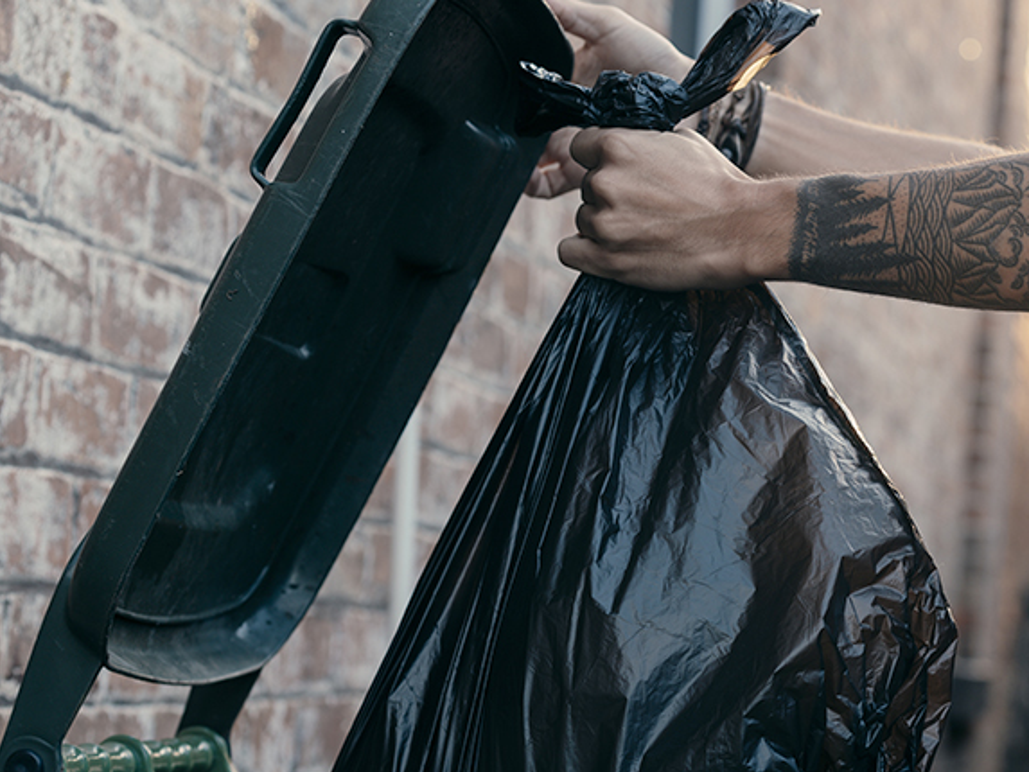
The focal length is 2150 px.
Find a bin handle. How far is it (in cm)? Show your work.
Position in the image: (300, 96)
Endpoints: (252, 176), (347, 20)
Size in the image = sqrt((347 - 252)**2 + (176 - 20)**2) = 183 px
Physical size ~ 11.5 cm
Distance from the camera = focal length * physical size / size in the image = 2150 * 11.5 / 183 = 135.1 cm
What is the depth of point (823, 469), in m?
1.399
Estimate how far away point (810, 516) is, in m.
1.385
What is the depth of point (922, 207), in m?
1.435
